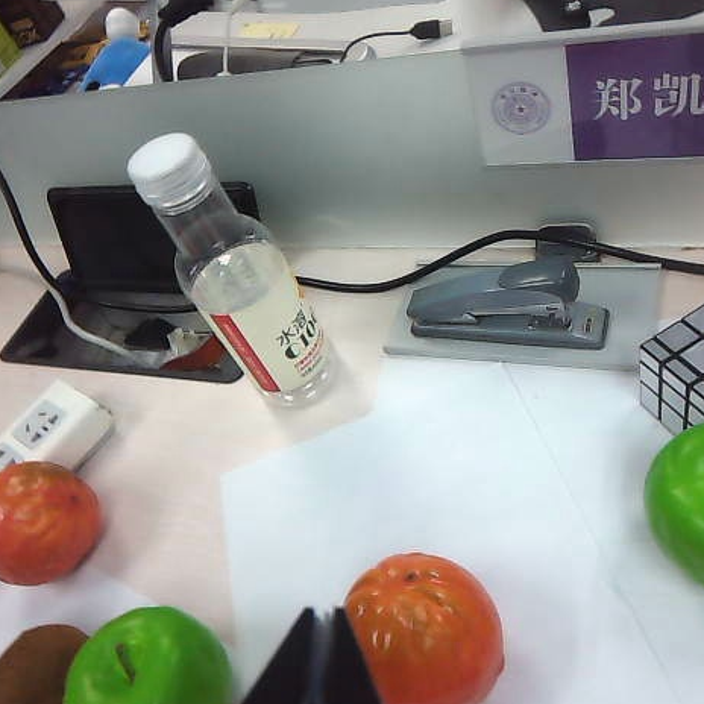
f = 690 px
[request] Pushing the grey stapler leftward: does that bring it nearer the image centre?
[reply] Yes
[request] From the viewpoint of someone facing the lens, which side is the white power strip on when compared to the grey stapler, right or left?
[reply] Right
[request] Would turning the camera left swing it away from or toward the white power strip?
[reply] Toward
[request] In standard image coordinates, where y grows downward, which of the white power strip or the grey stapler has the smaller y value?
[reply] The grey stapler
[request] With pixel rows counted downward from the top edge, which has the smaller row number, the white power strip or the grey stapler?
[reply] The grey stapler
